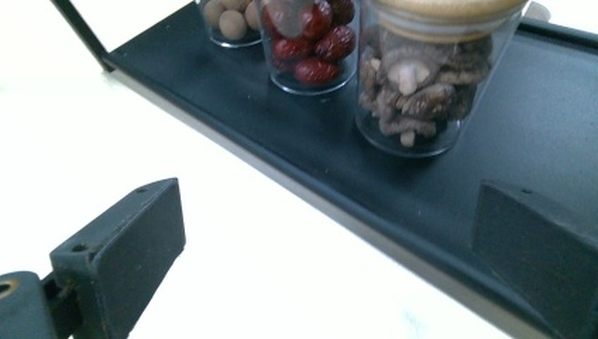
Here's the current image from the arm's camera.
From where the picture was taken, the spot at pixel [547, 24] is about 8.5 inches away.
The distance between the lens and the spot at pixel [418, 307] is 5.3 inches.
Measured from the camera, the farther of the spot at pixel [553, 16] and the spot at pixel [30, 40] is the spot at pixel [30, 40].
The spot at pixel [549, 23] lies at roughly 8.6 inches from the camera.
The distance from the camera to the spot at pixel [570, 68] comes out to 7.7 inches.
